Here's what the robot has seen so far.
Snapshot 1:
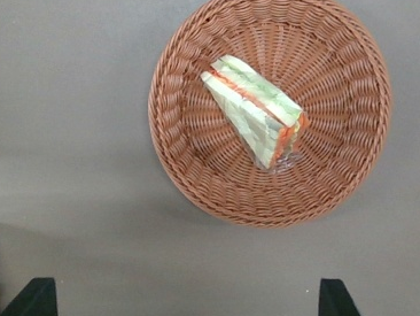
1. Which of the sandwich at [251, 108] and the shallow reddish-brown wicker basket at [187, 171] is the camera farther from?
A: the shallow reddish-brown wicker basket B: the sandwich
A
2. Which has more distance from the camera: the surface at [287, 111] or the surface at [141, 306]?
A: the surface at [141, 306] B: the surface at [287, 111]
A
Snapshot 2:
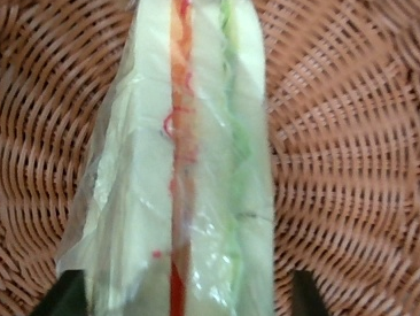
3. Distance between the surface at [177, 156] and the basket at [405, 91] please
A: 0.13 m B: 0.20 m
A
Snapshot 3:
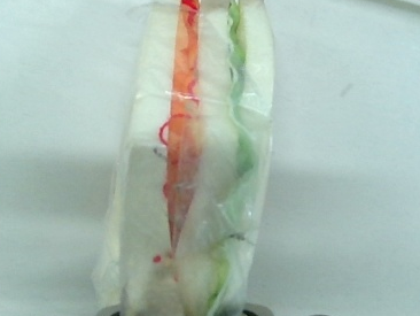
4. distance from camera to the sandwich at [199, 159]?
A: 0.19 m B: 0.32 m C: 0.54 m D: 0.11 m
D
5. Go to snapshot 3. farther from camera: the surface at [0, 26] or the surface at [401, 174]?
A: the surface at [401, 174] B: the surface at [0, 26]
A
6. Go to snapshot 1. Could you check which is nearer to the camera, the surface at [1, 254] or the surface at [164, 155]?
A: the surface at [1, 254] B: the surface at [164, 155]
B
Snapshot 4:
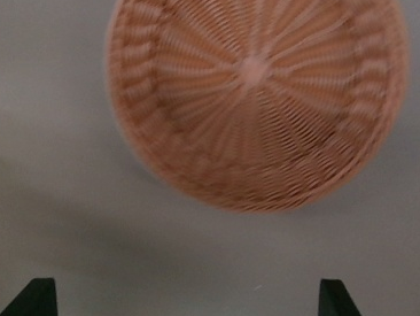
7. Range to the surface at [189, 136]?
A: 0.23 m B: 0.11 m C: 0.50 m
C
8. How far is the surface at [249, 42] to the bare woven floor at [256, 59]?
0.02 m.
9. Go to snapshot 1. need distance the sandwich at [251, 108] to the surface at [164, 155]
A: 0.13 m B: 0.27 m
A
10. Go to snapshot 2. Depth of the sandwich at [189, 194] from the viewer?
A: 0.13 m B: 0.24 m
A
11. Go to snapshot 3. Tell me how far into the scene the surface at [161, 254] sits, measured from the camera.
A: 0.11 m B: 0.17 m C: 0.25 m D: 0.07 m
A
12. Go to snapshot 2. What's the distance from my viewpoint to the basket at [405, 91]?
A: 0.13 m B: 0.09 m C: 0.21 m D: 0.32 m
C
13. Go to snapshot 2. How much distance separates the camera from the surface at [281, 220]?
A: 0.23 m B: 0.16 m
A
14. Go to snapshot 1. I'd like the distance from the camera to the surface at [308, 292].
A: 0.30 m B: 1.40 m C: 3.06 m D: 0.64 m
D
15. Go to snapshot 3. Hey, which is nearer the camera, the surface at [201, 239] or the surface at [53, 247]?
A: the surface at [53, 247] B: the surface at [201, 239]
B
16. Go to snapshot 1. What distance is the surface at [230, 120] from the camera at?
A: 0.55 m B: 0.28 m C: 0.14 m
A
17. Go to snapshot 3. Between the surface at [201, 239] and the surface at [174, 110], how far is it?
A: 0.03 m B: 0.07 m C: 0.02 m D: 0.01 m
A
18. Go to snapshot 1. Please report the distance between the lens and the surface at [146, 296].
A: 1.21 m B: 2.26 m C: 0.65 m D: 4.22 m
C
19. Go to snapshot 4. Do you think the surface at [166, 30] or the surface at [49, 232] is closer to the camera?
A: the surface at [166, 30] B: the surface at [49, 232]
A
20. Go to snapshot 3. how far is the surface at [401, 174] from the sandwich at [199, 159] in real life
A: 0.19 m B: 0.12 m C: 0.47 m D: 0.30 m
A
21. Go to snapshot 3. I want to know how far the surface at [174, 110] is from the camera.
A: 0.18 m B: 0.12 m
B
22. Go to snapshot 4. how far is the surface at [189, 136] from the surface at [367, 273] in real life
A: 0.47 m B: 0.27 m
B
